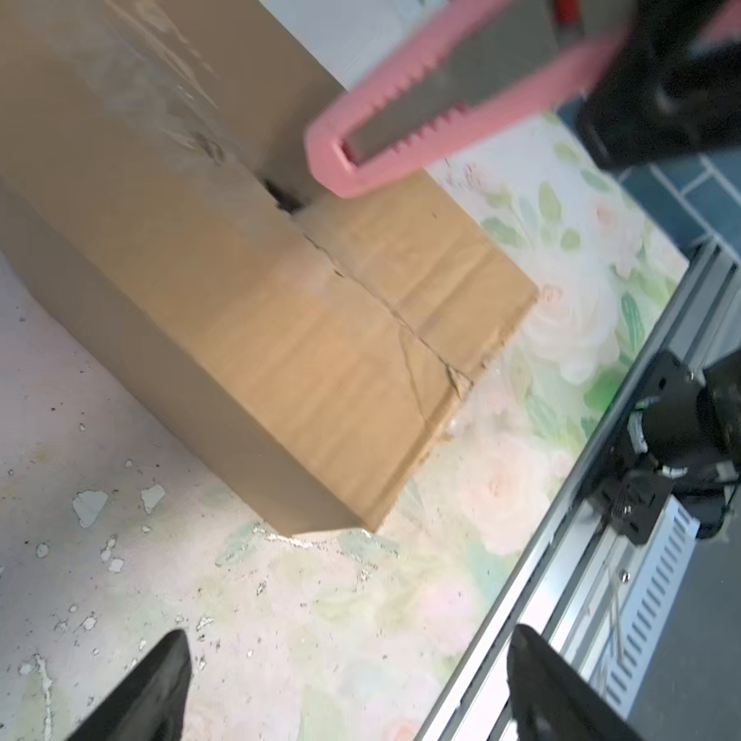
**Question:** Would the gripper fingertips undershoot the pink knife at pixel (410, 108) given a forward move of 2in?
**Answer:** Yes

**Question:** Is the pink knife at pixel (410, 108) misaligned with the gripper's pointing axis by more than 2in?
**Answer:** Yes

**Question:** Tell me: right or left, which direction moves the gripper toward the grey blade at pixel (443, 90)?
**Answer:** Right

